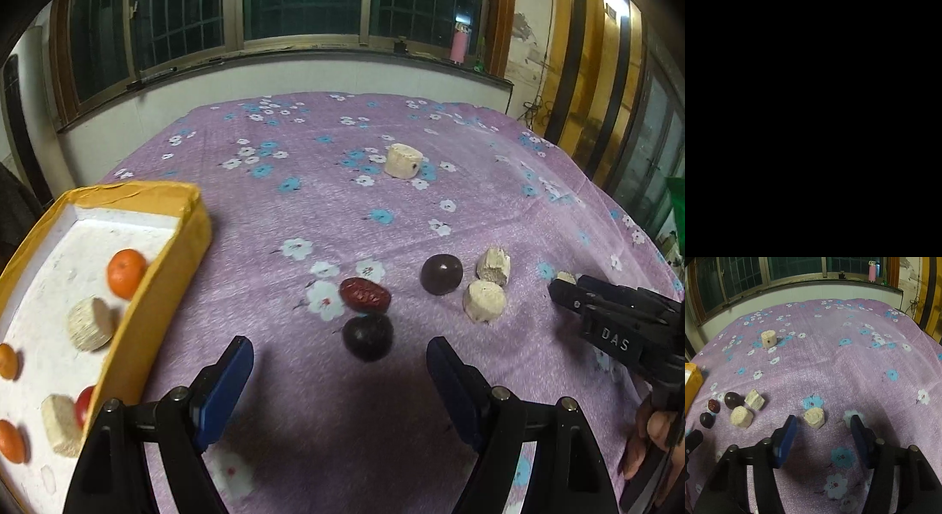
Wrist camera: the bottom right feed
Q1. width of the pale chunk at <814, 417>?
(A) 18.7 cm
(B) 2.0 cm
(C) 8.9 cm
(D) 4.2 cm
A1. B

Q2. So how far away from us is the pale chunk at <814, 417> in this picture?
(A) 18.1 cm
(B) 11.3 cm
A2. B

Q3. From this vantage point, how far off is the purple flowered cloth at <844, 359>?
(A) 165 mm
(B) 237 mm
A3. A

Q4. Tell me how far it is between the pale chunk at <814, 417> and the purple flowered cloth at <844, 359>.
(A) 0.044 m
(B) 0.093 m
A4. B

